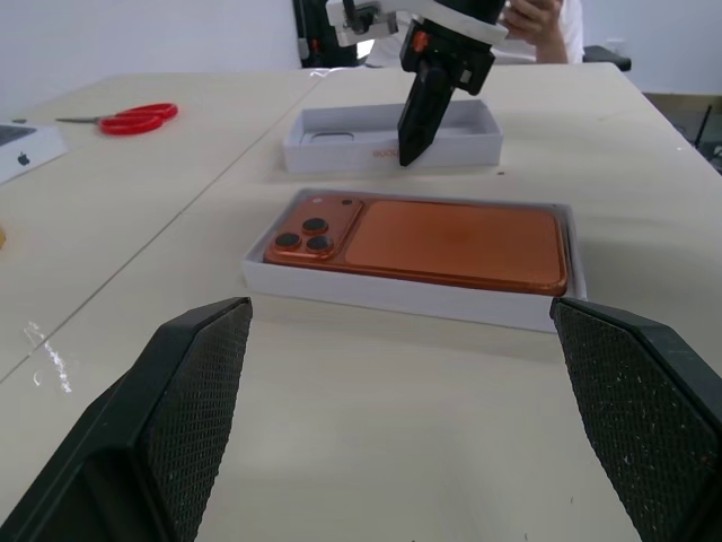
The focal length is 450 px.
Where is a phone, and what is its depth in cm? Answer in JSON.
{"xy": [467, 245], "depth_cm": 23.7}
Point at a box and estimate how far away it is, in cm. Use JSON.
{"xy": [525, 311], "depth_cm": 21.3}
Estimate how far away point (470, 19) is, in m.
0.28
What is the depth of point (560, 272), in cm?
21.4
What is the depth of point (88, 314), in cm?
25.1
